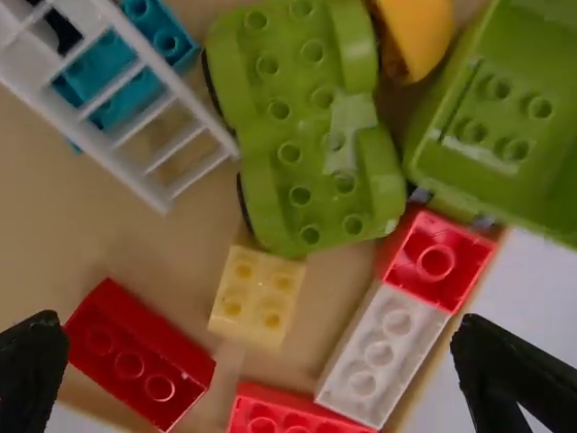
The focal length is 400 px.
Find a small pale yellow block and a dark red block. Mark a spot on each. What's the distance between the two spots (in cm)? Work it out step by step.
Small pale yellow block: at (258, 295), depth ≈ 16.7 cm
Dark red block: at (139, 356), depth ≈ 17.2 cm
Difference across the image ≈ 5.8 cm
Depth difference = 17.2 - 16.7 = 0.5 cm
Total distance = sqrt(difference across the image^2 + depth difference^2) = sqrt(5.8^2 + 0.5^2) = 5.8 cm
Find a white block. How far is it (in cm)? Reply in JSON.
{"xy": [368, 356], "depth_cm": 17.4}
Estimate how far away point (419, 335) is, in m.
0.17
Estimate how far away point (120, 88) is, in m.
0.15
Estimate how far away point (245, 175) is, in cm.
15.3
